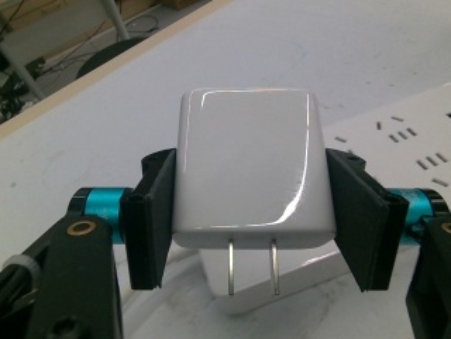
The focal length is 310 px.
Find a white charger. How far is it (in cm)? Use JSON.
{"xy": [248, 170], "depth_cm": 8.5}
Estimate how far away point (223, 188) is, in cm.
8.3
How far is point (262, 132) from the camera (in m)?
0.090
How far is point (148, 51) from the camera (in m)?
0.422
